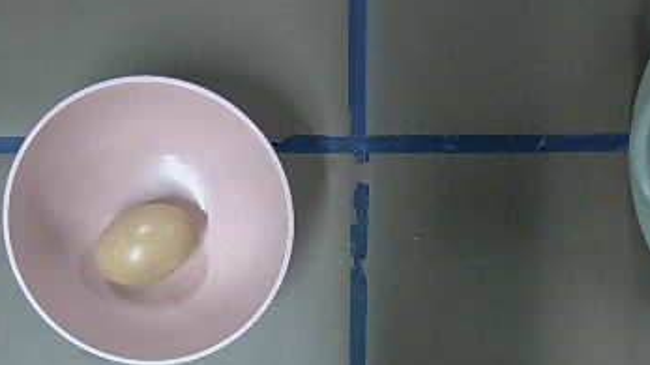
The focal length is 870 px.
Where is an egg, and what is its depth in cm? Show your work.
Pixel: (147, 242)
Opposite edges: (121, 214), (177, 269)
Span in the image = √((177 - 121)² + (269 - 214)²) = 78 px
Actual span ≈ 4.3 cm
Distance = focal length × actual span / span in the image = 870 × 4.3 / 78 = 48.0 cm
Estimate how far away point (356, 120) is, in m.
0.50
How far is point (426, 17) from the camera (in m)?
0.49
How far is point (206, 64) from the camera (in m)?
0.49
